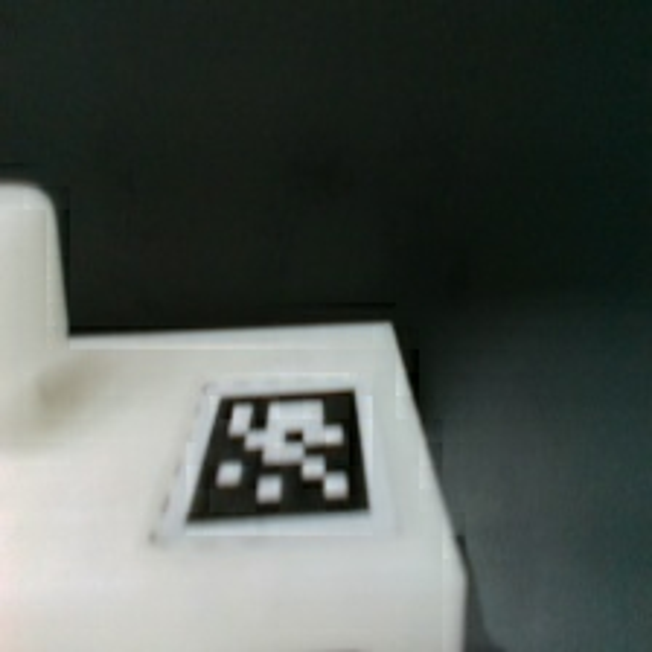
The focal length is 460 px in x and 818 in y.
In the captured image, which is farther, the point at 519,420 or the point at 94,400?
the point at 519,420

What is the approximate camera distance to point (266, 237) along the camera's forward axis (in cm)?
8.6

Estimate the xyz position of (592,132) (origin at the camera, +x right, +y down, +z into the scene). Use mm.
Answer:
(48, -19, 84)

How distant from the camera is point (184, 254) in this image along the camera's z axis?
86 mm

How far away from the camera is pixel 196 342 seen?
8.5 cm

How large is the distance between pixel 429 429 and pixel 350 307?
0.022 m

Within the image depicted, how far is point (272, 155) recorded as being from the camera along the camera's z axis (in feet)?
0.275

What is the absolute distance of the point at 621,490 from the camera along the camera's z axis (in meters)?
0.096

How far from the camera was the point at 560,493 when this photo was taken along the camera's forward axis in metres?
0.096

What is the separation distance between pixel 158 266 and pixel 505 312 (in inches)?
2.61

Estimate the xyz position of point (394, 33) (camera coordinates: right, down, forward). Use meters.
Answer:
(0.011, -0.028, 0.081)

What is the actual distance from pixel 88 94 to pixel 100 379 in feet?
0.096

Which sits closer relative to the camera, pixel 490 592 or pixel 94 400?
pixel 94 400

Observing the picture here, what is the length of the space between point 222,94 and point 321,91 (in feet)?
0.058

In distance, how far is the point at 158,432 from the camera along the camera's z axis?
0.064m

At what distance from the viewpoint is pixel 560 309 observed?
0.089m

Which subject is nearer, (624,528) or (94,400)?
(94,400)

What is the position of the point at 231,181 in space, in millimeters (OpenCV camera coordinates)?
(-18, -14, 84)

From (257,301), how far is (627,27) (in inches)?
2.84

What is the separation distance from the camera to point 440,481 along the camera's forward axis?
9.5 centimetres
